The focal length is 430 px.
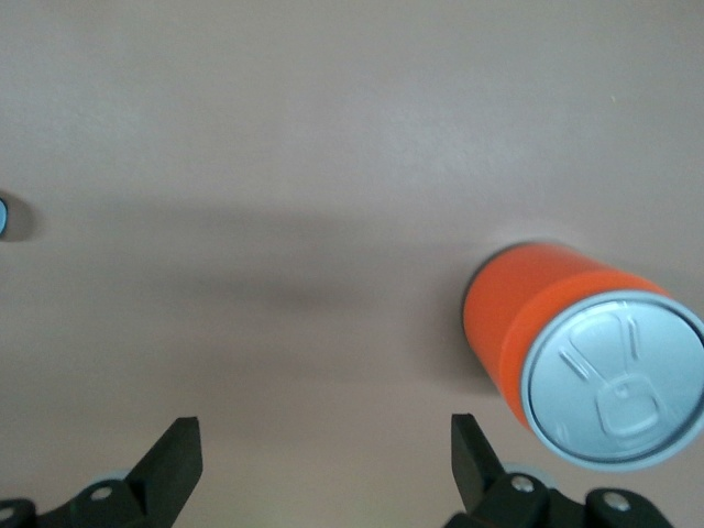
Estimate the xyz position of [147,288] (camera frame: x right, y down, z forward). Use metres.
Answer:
(-0.280, 0.031, 0.574)

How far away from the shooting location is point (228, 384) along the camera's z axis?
0.60 meters

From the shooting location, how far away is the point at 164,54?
512 millimetres

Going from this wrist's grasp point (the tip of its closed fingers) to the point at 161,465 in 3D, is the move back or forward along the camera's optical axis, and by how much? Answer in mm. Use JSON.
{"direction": "back", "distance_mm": 43}

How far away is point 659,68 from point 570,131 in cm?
11.7

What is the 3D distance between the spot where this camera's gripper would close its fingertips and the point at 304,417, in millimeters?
468

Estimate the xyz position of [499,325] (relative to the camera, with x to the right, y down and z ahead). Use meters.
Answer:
(0.144, 0.059, 0.423)

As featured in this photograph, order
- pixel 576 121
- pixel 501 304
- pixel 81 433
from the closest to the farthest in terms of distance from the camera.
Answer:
pixel 501 304 → pixel 576 121 → pixel 81 433

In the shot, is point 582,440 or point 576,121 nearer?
point 582,440

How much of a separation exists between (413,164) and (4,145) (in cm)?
52.3

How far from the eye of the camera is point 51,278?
1.890 ft

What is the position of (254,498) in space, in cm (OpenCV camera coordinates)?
(-15.0, 34.9, 63.3)

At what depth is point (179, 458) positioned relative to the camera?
13.3cm

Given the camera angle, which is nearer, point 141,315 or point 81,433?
point 141,315

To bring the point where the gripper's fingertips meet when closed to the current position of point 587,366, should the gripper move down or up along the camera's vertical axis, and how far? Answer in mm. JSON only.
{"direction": "down", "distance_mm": 27}

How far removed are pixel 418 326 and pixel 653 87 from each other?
1.308 feet

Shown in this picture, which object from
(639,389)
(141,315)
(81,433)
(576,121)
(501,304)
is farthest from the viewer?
(81,433)

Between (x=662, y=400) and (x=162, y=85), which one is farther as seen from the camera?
(x=162, y=85)

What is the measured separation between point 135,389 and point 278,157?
389mm

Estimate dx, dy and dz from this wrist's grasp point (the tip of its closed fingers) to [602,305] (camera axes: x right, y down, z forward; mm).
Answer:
(216, -27, 186)

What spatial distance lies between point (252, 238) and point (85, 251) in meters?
0.23

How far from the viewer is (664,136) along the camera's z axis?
0.50 metres

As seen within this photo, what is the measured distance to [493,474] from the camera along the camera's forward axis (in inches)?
4.51

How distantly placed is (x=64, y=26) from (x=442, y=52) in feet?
1.50

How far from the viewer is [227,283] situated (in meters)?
0.57

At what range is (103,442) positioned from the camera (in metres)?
0.62

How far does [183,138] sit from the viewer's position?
531 millimetres
